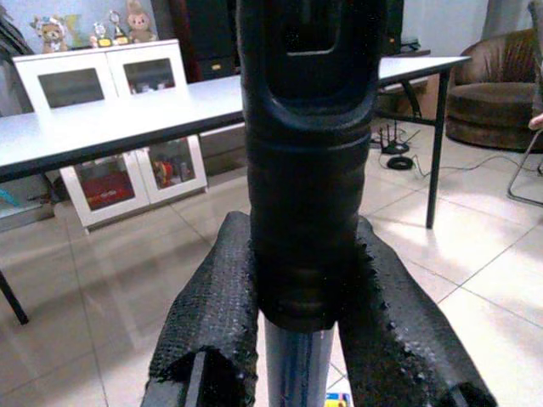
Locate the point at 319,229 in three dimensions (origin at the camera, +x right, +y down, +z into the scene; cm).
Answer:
(0.9, 0.5, 6.8)

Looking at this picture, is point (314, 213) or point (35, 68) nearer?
point (314, 213)

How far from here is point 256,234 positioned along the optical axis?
0.239 feet

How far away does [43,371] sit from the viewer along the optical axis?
1.006 m

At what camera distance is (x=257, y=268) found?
7.4 centimetres

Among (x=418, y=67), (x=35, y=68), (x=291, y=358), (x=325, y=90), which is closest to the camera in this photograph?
(x=325, y=90)

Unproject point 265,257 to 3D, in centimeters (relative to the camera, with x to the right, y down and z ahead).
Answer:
(-0.1, 1.2, 7.3)

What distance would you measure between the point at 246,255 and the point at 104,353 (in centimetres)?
117.2

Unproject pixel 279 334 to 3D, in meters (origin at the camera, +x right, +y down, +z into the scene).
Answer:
(0.002, 0.033, 0.087)

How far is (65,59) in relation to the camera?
1437 mm

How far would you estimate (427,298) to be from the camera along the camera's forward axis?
6.9cm

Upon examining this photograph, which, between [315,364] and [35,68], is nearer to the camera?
[315,364]

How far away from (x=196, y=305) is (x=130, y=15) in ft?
6.826

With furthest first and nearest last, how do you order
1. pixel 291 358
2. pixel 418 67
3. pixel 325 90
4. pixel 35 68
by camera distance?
pixel 35 68, pixel 418 67, pixel 291 358, pixel 325 90

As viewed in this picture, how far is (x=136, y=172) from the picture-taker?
1748mm

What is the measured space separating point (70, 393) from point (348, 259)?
1143mm

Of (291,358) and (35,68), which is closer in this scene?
(291,358)

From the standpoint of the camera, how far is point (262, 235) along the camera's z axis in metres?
0.071

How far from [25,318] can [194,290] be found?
57.31 inches

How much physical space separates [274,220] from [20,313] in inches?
57.58

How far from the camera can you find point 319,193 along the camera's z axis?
0.063 metres

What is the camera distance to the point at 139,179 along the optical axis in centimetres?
177.0
